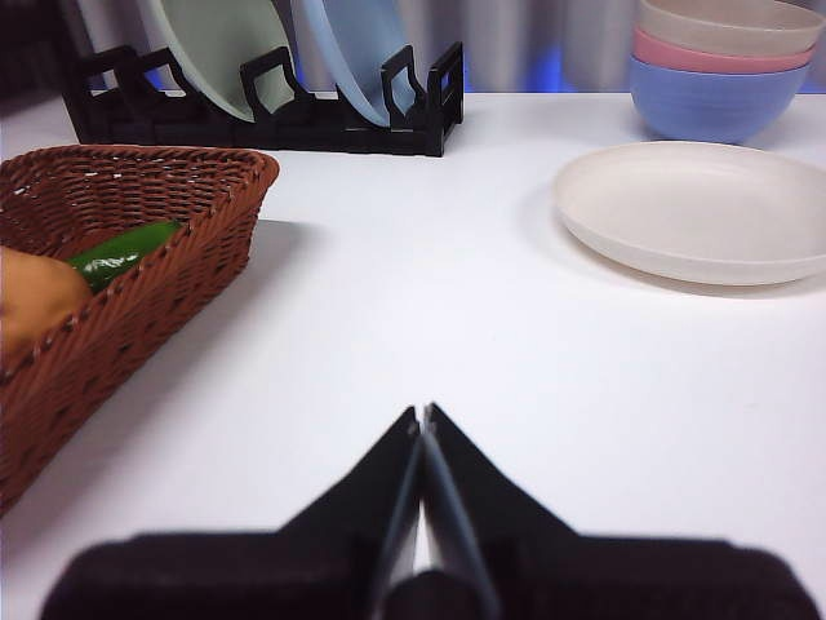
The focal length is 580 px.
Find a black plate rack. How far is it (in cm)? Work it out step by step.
Location: (133, 113)
Opposite edges: (66, 103), (462, 99)
Apparent size = √((462 − 66)² + (103 − 99)²) = 396 px
Actual size ≈ 42.6 cm
Depth = focal length × actual size / apparent size = 580 × 42.6 / 396 = 62.4 cm
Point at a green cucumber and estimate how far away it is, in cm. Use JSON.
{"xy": [110, 258], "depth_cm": 32.6}
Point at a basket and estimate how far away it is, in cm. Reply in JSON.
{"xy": [67, 196], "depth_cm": 42.2}
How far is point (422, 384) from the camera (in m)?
0.29
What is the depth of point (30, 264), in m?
0.26
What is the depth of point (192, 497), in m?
0.24
